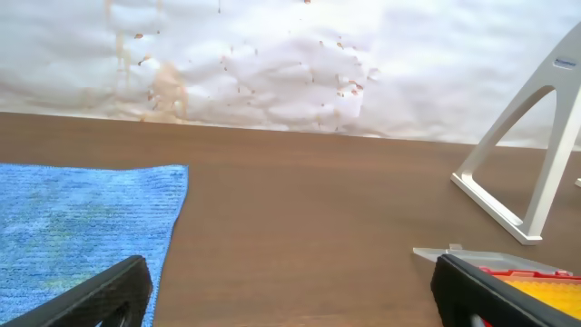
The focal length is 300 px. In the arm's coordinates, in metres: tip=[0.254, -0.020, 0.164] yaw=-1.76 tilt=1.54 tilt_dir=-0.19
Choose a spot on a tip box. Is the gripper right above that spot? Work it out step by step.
Tip box: pixel (536, 283)
Where the gripper would land: below the picture
Offset right in the picture ≈ 0.233 m
Offset up in the picture ≈ 0.125 m
Picture right, in the arm's axes = (cos(yaw), sin(yaw)) = (cos(-1.76), sin(-1.76)) = (-0.188, -0.982)
Picture up, in the arm's axes = (-sin(yaw), cos(yaw)) = (0.982, -0.188)
Move = offset right × picture right + offset up × picture up = 0.233 × (-0.188, -0.982) + 0.125 × (0.982, -0.188) = (0.079, -0.252) m
Goal = tip + move = (0.254, -0.020) + (0.079, -0.252) = (0.333, -0.272) m
Length of the move = √(0.079² + (-0.252)²) = 0.264 m
Lined up (within 0.02 m)? 0.264 ≥ 0.02, so no
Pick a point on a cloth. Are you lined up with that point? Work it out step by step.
Cloth: pixel (82, 226)
Where the gripper would land: below the picture
Offset right in the picture ≈ -0.209 m
Offset up in the picture ≈ 0.164 m
Picture right, in the arm's axes = (cos(yaw), sin(yaw)) = (cos(-1.76), sin(-1.76)) = (-0.188, -0.982)
Picture up, in the arm's axes = (-sin(yaw), cos(yaw)) = (0.982, -0.188)
Move = offset right × picture right + offset up × picture up = -0.209 × (-0.188, -0.982) + 0.164 × (0.982, -0.188) = (0.200, 0.174) m
Goal = tip + move = (0.254, -0.020) + (0.200, 0.174) = (0.454, 0.154) m
Length of the move = √(0.200² + 0.174²) = 0.265 m
Lined up (within 0.02 m)? 0.265 ≥ 0.02, so no
